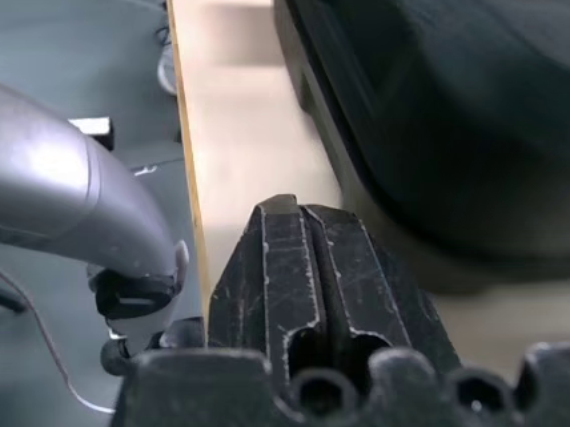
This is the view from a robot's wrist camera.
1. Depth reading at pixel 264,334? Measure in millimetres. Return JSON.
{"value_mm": 62}
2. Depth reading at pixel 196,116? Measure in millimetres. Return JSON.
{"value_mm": 154}
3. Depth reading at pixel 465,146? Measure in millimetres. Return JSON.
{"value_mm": 94}
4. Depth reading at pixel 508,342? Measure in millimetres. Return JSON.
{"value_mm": 115}
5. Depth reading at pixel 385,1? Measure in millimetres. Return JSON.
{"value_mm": 99}
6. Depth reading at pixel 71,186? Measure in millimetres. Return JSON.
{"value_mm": 362}
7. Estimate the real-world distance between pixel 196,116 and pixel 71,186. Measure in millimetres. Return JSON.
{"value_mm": 242}
